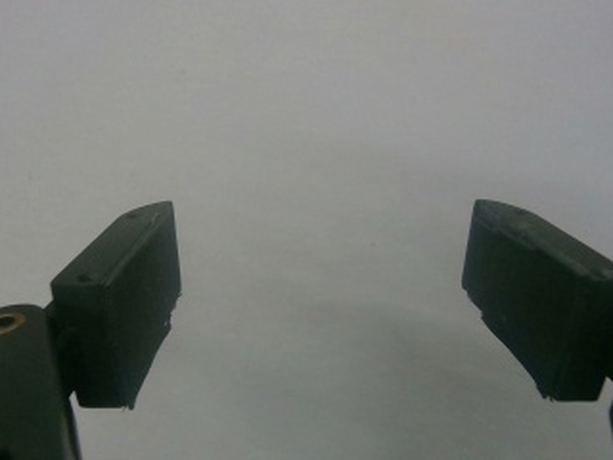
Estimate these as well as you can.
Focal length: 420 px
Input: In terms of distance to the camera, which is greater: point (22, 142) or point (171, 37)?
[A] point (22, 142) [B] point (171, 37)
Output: B
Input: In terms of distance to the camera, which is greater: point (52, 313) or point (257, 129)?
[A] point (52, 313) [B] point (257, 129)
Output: B
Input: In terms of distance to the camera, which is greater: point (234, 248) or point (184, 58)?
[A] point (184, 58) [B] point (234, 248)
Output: A
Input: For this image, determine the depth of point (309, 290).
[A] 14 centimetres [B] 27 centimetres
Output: A
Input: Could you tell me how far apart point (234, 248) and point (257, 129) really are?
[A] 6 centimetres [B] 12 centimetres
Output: A
